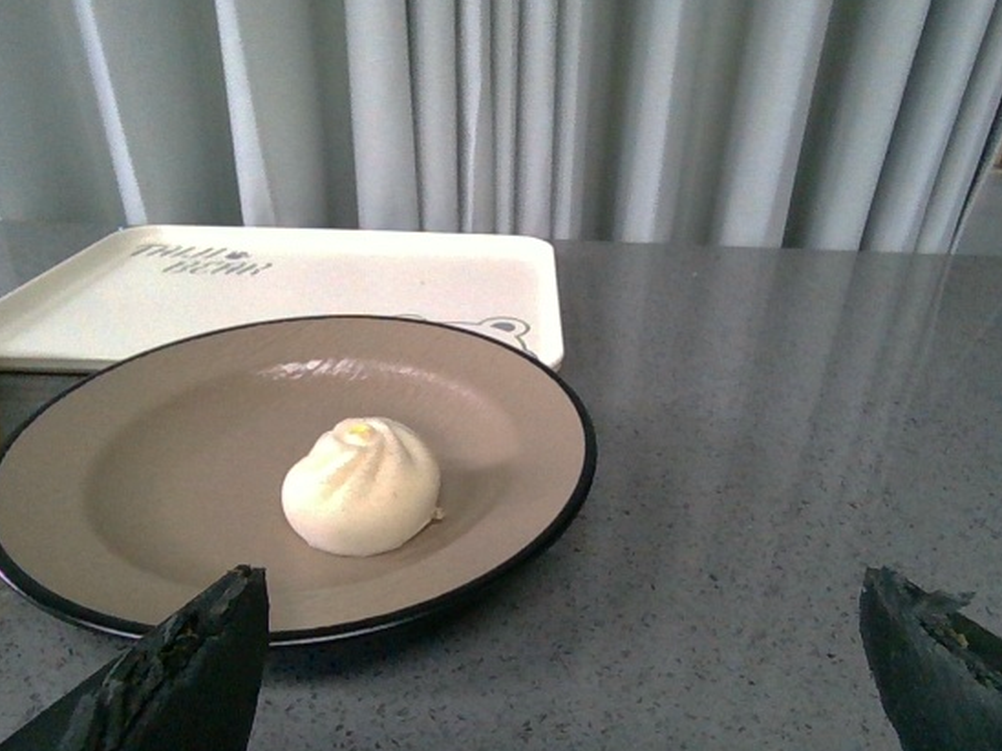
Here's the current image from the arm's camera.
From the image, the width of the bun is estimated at 5.5cm.
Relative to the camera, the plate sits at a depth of 28.9cm.
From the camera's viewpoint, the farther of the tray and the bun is the tray.
